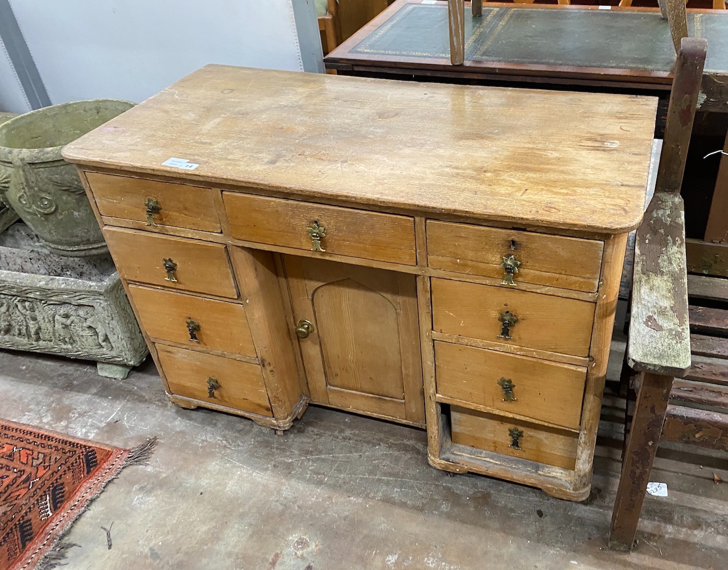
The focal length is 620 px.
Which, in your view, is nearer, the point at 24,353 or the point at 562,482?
the point at 562,482

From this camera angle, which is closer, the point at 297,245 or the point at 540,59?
the point at 297,245

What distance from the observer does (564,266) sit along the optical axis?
1.24 meters

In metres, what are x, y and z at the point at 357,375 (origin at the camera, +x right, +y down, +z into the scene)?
(-0.02, 0.28, 1.87)

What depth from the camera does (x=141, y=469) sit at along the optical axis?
75.2 inches

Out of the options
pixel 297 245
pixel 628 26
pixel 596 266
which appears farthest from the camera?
pixel 628 26

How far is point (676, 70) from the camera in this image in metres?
1.39

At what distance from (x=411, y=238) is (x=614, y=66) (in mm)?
977

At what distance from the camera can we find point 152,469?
1.91 meters

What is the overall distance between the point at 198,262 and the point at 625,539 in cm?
129

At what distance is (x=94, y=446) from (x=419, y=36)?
180 cm

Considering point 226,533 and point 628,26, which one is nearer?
point 226,533

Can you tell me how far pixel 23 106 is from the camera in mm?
2844

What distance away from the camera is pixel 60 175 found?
76.0 inches

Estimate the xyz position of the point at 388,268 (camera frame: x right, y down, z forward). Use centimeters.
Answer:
(6, -4, 140)

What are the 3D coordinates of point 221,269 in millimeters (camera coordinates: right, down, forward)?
(-368, -39, 1597)

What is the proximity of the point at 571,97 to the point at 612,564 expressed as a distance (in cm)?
120

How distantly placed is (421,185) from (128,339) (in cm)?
131

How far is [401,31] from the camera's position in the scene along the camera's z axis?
2287 mm

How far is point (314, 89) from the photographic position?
179cm

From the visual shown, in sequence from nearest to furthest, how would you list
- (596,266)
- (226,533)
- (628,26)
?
(596,266)
(226,533)
(628,26)

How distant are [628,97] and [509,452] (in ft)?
3.26

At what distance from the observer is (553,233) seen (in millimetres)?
1199
